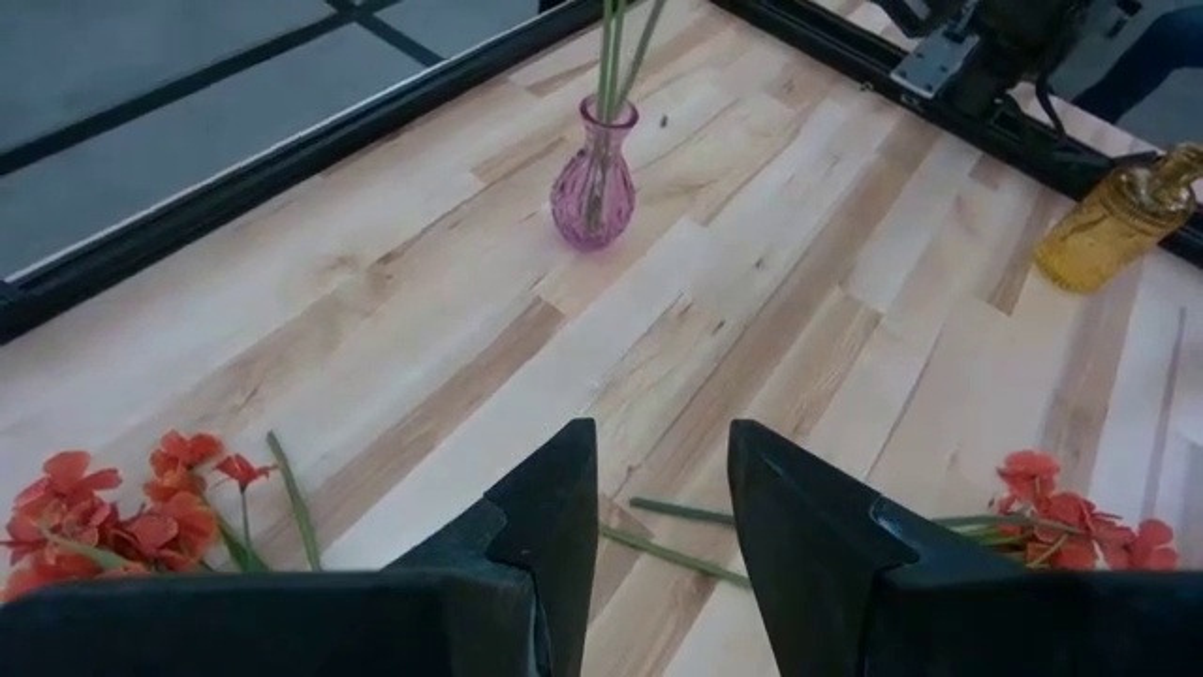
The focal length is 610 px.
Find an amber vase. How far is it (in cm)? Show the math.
Pixel: (1126, 222)
Edges: (1100, 181), (1150, 247)
Apparent size = sqrt((1150 - 1100)**2 + (247 - 181)**2) = 83 px
Physical size ~ 6.5 cm
Depth = focal length * physical size / apparent size = 610 * 6.5 / 83 = 47.8 cm
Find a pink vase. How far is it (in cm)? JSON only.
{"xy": [593, 179], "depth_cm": 41.3}
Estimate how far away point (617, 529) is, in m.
0.351
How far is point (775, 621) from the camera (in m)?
0.085
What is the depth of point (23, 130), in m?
1.525
